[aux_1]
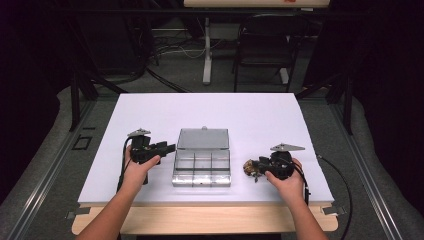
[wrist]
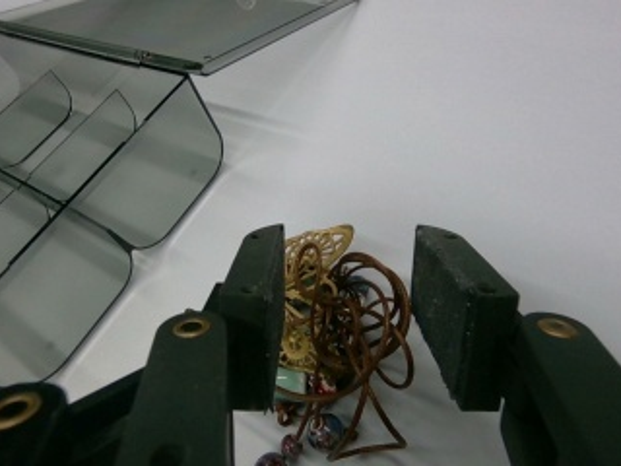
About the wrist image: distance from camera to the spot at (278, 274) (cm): 8.6
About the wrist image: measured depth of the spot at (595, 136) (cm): 15.1
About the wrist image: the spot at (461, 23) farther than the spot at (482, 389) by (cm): 13.0
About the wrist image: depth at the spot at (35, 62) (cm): 23.2
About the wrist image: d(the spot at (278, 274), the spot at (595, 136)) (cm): 13.4
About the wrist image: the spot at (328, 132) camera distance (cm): 18.5
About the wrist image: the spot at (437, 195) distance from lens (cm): 15.4
